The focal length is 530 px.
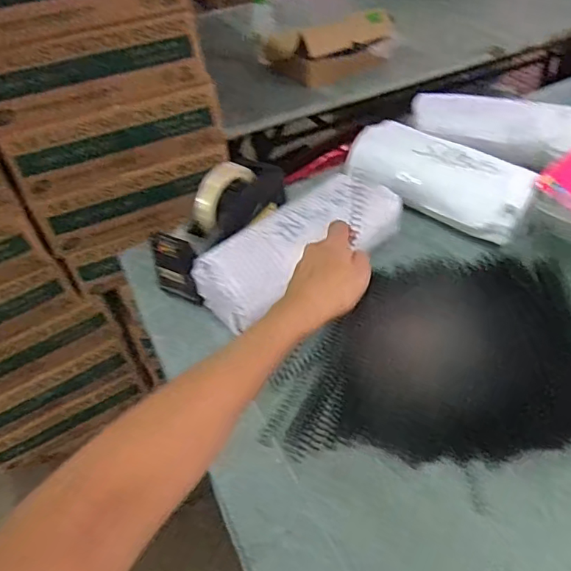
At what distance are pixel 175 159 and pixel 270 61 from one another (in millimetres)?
670

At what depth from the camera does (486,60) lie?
1.559 m

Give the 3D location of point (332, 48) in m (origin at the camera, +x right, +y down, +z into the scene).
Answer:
(0.132, -0.647, 1.409)

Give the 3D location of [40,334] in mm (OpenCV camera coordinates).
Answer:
(-579, 113, 1325)

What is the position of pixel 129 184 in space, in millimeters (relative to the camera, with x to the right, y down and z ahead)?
(-329, -220, 1161)

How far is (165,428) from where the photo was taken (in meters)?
0.366

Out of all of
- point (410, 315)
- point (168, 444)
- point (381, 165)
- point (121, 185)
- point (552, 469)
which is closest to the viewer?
point (168, 444)

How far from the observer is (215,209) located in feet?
2.244

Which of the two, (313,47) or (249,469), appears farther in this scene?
(313,47)

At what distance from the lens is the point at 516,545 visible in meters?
0.424

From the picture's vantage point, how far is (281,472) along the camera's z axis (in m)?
0.505

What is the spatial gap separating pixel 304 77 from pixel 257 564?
1338 millimetres

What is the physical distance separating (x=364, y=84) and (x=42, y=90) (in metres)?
0.891

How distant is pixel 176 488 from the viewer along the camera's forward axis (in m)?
0.362

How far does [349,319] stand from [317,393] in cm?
9.3

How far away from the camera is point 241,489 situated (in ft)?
1.646

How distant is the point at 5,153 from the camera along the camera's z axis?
1.040m

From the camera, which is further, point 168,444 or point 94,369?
point 94,369

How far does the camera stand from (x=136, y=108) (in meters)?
1.117

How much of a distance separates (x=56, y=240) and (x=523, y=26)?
6.738 ft

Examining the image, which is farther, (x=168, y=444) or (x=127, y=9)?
(x=127, y=9)

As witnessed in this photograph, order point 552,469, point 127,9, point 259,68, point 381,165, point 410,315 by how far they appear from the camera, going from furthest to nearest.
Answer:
point 259,68 > point 127,9 > point 381,165 > point 410,315 > point 552,469

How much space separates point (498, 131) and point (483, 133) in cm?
2.2
